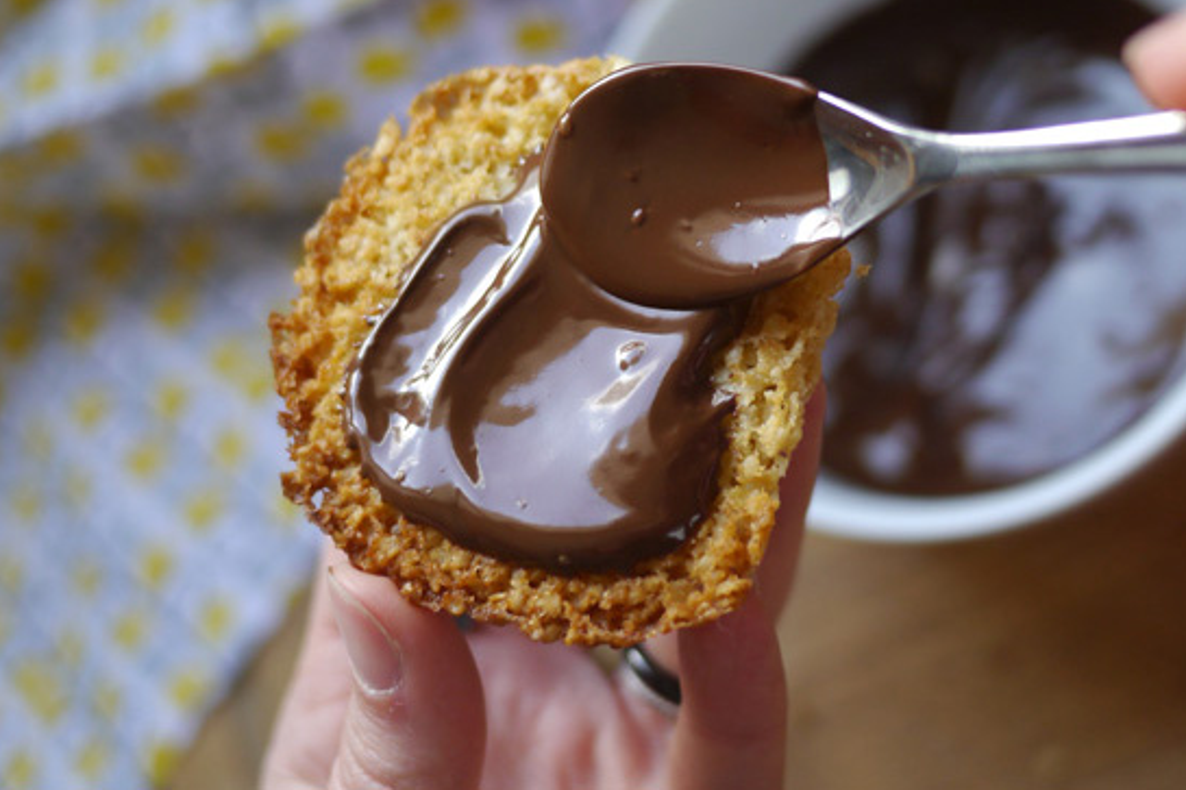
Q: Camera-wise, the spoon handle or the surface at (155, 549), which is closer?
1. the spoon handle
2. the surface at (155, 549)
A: 1
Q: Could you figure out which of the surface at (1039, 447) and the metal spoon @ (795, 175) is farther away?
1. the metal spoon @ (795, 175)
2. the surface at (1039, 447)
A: 2
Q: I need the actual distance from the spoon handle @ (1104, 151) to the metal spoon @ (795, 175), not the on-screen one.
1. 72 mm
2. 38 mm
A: 2
